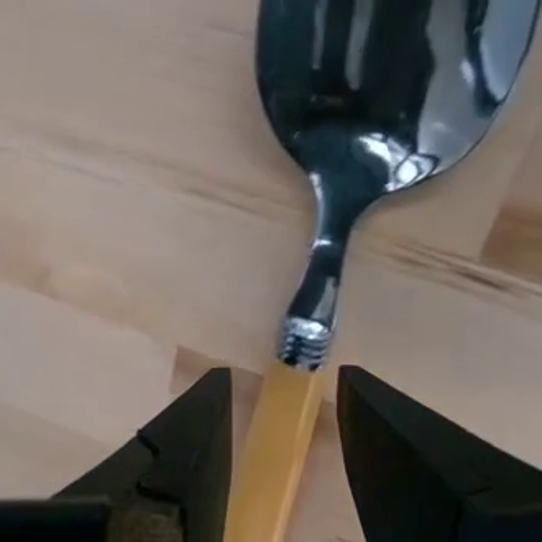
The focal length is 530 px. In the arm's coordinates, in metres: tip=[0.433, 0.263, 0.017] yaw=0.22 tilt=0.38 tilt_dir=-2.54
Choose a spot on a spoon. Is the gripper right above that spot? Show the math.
Spoon: pixel (316, 312)
Where the gripper would land: (306, 355)
Offset right in the picture ~ 0.000 m
Offset up in the picture ~ 0.011 m
Picture right, in the arm's axes = (cos(yaw), sin(yaw)) = (cos(0.22), sin(0.22)) = (0.976, 0.218)
Picture up, in the arm's axes = (-sin(yaw), cos(yaw)) = (-0.218, 0.976)
Move = offset right * picture right + offset up * picture up = 0.000 * (0.976, 0.218) + 0.011 * (-0.218, 0.976) = (-0.002, 0.011) m
Target = tip + move = (0.433, 0.263) + (-0.002, 0.011) = (0.431, 0.274) m
Length of the move = sqrt((-0.002)**2 + 0.011**2) = 0.011 m
Lined up (within 0.02 m)? 0.011 < 0.02, so yes
